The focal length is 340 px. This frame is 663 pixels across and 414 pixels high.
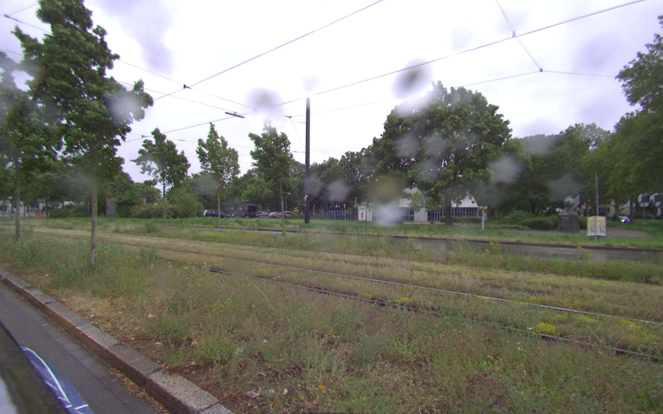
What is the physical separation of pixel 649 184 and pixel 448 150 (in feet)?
59.6

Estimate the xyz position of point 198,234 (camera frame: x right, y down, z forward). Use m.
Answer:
(-7.35, 1.60, 19.84)

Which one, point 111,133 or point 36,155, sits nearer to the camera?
point 111,133

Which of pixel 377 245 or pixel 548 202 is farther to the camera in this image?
pixel 548 202

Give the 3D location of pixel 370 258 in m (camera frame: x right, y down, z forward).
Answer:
(1.35, 1.60, 10.68)

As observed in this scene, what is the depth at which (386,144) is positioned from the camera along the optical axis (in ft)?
101

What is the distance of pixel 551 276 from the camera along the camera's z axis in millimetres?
7560

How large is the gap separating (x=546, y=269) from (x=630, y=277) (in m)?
1.57

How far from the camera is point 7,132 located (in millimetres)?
11851

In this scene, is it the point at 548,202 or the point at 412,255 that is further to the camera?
the point at 548,202

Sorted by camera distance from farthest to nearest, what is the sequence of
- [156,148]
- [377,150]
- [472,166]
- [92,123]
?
[377,150] > [472,166] > [156,148] > [92,123]

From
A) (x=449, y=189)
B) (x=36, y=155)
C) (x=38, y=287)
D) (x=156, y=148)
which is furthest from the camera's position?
(x=449, y=189)

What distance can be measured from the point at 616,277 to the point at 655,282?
0.62m

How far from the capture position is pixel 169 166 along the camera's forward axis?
24.1 metres

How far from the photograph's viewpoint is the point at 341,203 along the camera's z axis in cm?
5438

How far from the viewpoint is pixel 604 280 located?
7.04 m

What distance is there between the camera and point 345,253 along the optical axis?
12.2m

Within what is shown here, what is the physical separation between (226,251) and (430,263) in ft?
22.6

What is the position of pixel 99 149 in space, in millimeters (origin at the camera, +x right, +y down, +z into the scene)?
(-4849, -1163, 7357)

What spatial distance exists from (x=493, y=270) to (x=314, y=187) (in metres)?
45.0

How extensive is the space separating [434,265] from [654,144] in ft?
97.1

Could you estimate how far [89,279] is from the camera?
609cm

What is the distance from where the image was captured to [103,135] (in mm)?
7488
